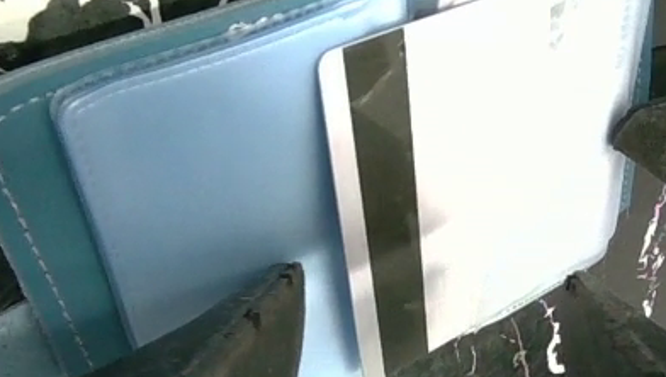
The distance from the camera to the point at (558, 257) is 190 mm.
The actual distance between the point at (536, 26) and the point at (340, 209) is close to 55 mm.
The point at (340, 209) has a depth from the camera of 144 mm.
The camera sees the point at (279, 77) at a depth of 125 mm.
